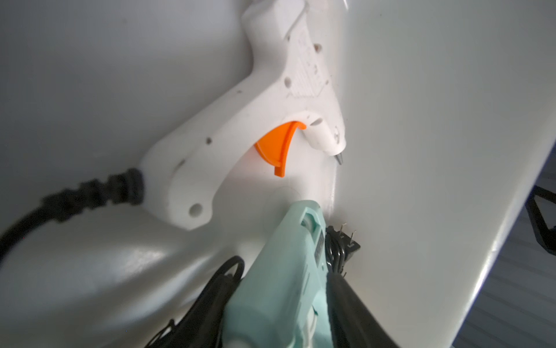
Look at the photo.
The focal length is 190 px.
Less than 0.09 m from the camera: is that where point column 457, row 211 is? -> No
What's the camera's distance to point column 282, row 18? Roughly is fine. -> 0.07 m
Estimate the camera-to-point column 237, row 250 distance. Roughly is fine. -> 0.11 m
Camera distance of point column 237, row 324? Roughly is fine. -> 0.06 m
